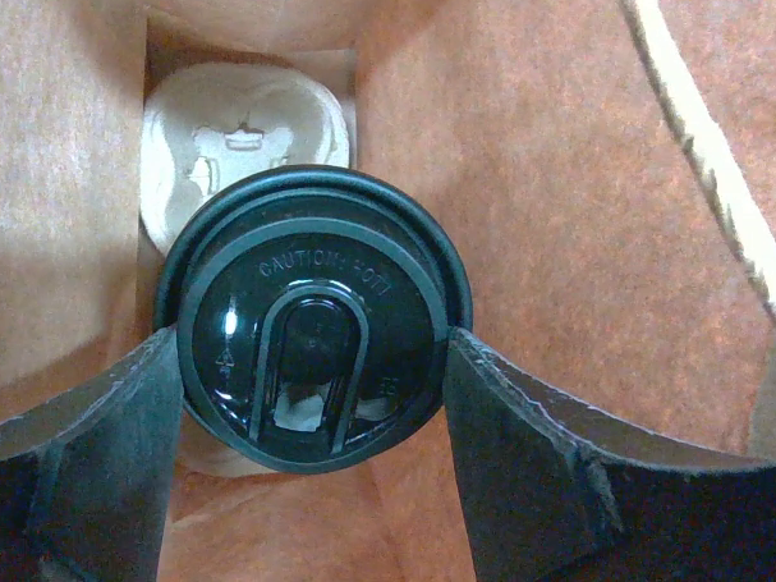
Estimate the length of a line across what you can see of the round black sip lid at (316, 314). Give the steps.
True size ≈ 8.0 cm
Edge pixels: (264, 173), (369, 457)
Apparent size = sqrt((369 - 264)^2 + (457 - 173)^2) = 303 px
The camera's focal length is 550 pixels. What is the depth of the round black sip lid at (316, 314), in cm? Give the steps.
Distance = focal length * true size / apparent size = 550 * 8.0 / 303 = 14.5 cm
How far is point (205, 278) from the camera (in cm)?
13.9
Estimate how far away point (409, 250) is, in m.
0.144
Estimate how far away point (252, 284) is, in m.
0.143
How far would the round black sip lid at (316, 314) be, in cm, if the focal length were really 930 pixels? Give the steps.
Distance = focal length * true size / apparent size = 930 * 8.0 / 303 = 24.6 cm
